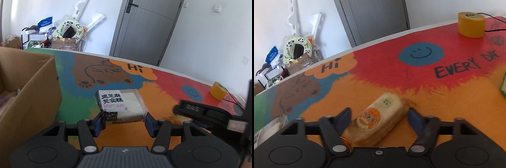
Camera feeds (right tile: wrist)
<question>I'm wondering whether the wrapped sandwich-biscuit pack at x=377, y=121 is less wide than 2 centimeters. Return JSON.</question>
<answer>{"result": false}</answer>
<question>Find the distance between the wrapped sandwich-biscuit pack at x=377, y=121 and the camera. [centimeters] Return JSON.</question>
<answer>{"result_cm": 14.1}</answer>
